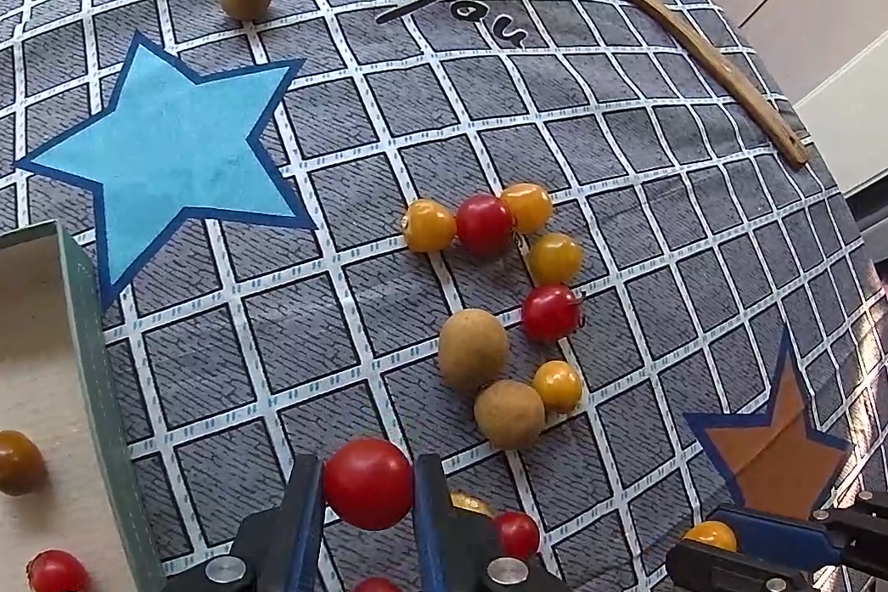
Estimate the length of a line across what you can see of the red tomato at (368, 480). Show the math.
True span ~ 2.0 cm
Endpoints: (368, 438), (368, 529)
Span in the image = 529 - 438 = 91 px
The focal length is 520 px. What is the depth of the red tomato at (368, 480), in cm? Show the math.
Depth = focal length * true span / span in the image = 520 * 2.0 / 91 = 11.4 cm
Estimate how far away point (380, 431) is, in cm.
18.1
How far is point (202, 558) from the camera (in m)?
0.160
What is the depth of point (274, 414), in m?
0.176
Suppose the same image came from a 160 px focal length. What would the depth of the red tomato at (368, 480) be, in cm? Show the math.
Depth = focal length * true span / span in the image = 160 * 2.0 / 91 = 3.5 cm
